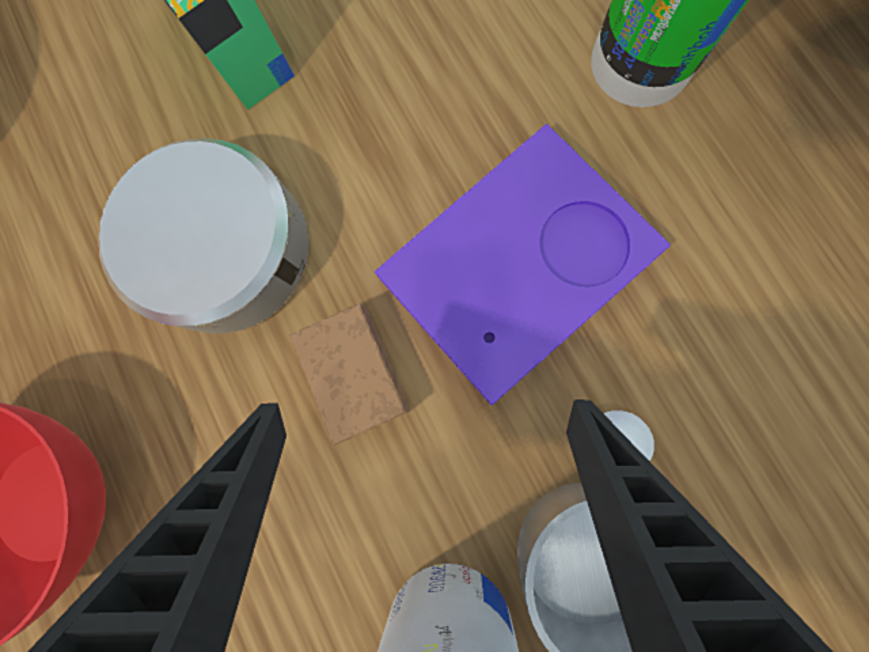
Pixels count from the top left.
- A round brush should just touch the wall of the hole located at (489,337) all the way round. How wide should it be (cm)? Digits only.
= 0.5
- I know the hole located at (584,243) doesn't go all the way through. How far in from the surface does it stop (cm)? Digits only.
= 0.4
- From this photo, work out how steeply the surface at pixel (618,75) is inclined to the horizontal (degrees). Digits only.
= 89
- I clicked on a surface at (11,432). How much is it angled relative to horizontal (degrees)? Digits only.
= 54
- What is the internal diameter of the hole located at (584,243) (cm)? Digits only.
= 4.0
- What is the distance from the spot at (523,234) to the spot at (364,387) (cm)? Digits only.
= 9.9
